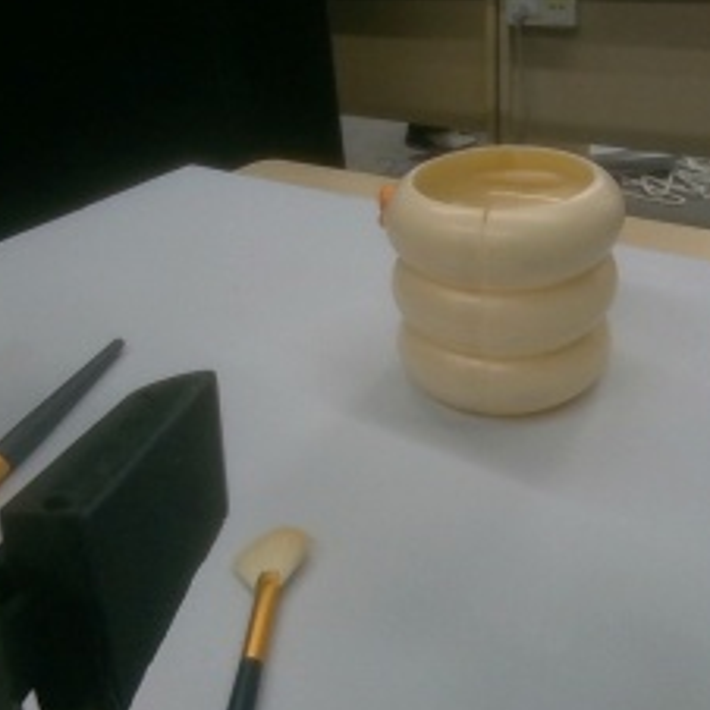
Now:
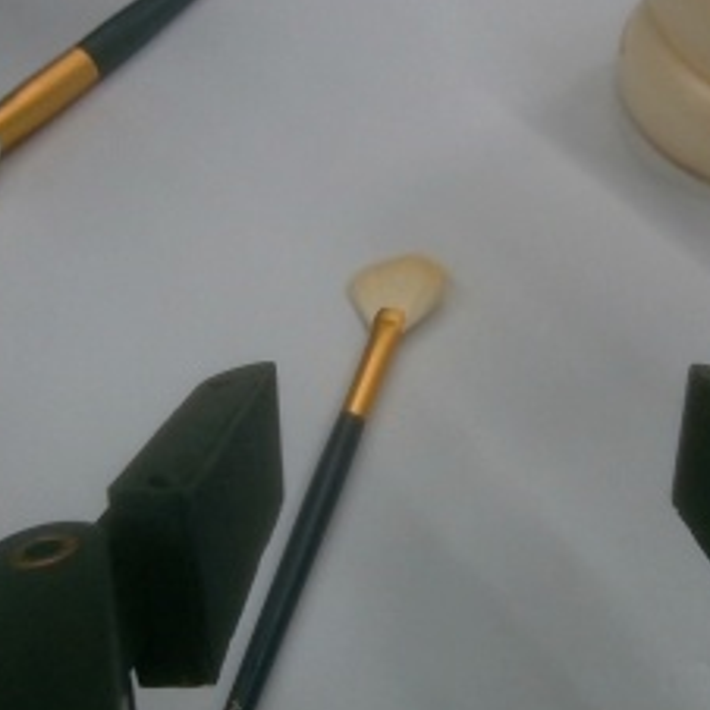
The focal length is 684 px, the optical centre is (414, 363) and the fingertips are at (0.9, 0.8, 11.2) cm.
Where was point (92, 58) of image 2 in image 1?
[4, 457]
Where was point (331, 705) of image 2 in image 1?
out of view
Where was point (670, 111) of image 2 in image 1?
[441, 378]
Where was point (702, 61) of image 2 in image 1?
[445, 342]
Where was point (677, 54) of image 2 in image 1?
[431, 342]
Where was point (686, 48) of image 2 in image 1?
[433, 337]
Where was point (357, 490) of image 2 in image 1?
out of view
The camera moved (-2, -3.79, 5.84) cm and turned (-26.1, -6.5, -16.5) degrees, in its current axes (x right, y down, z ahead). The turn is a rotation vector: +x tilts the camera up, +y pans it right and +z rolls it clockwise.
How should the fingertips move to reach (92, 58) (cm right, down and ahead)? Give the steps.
Match in image 1: (4, 457)
Lens distortion: small, but there's too little parallax to triangulate reliably
Estimated depth ~ 23.8 cm
Right of the camera = (x - centre x) * depth / focal length = (92 - 414) * 23.8 / 684 = -11.2 cm
Down from the camera = (y - centre y) * depth / focal length = (58 - 363) * 23.8 / 684 = -10.6 cm
From the fingertips = (right, down, depth) - fingertips = (-11.2, -10.6, 23.8) - (0.9, 0.8, 11.2) = (-12.1, -11.4, 12.6) cm
If I closed now, would that point be between the fingertips? no
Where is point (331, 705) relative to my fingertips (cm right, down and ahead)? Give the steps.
Match in image 1: out of view, so can't triangulate
Estimated depth ~ 14.9 cm
Right of the camera = (x - centre x) * depth / focal length = (331 - 414) * 14.9 / 684 = -1.8 cm
Down from the camera = (y - centre y) * depth / focal length = (705 - 363) * 14.9 / 684 = 7.5 cm
From the fingertips = (right, down, depth) - fingertips = (-1.8, 7.5, 14.9) - (0.9, 0.8, 11.2) = (-2.7, 6.7, 3.7) cm
If I closed now, would that point be between the fingertips? no
